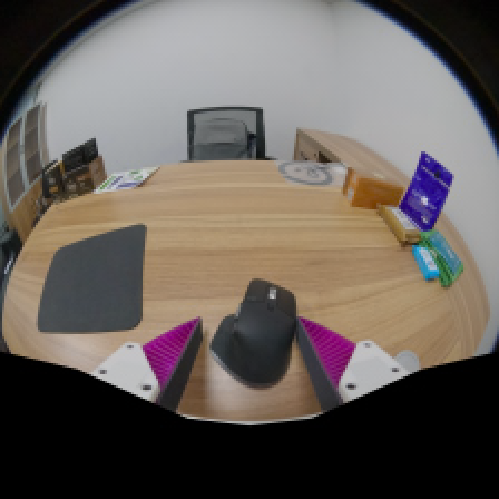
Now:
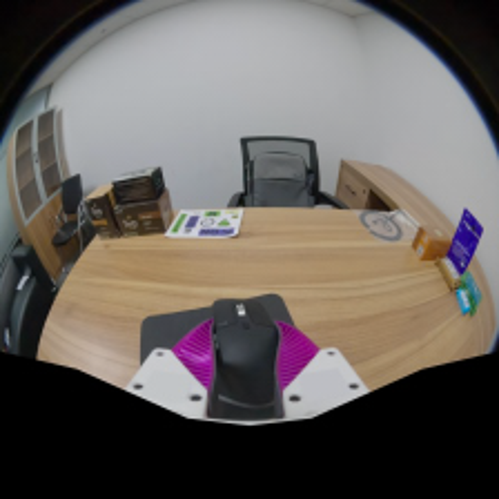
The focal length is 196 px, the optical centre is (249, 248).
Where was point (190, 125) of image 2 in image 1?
[154, 106]
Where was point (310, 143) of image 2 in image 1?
[259, 112]
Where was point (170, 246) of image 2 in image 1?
[93, 199]
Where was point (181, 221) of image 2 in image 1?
[109, 181]
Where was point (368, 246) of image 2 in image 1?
[273, 187]
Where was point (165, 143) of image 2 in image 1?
[132, 124]
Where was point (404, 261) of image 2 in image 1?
[321, 203]
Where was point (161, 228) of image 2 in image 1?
[91, 187]
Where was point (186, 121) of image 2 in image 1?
[150, 102]
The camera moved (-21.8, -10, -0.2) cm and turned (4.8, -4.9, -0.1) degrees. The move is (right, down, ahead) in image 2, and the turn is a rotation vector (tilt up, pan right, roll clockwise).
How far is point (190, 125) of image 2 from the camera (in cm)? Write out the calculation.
In image 1: (154, 106)
Lens distortion: too large to triangulate
Estimated depth ≈ 132.5 cm
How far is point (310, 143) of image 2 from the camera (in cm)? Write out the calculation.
In image 1: (259, 112)
Lens distortion: too large to triangulate
Estimated depth ≈ 95.1 cm
